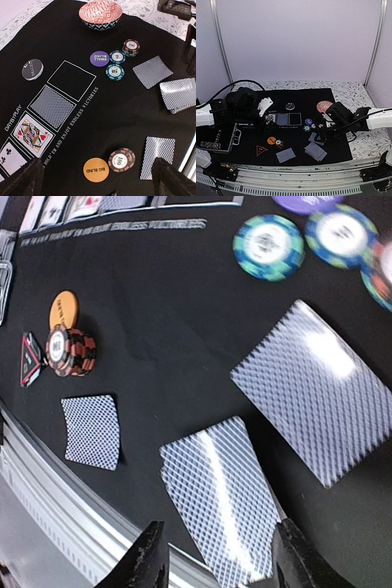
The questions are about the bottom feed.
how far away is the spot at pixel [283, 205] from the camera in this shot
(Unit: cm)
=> Around 13.9 cm
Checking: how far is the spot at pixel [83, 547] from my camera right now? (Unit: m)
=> Around 0.278 m
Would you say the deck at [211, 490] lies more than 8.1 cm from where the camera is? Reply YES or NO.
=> YES
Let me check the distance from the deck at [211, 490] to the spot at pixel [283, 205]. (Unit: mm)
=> Around 179 mm
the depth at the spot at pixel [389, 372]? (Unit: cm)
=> Around 11.9 cm
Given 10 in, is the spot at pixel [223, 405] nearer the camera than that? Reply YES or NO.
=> YES
